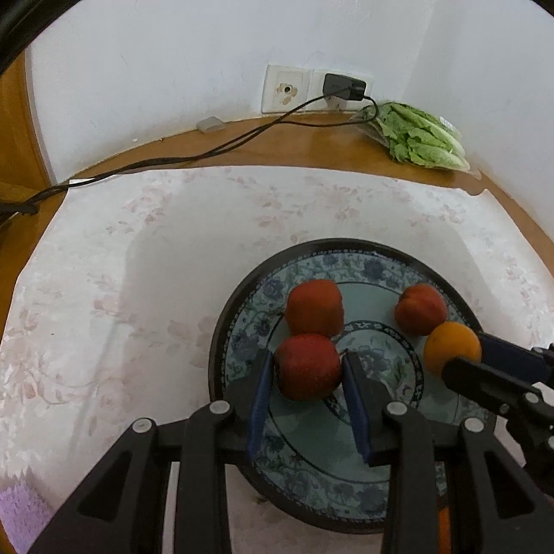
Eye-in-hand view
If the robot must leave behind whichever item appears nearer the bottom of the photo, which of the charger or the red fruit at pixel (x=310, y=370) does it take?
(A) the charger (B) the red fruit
A
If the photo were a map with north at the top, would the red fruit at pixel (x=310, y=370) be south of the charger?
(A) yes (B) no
A
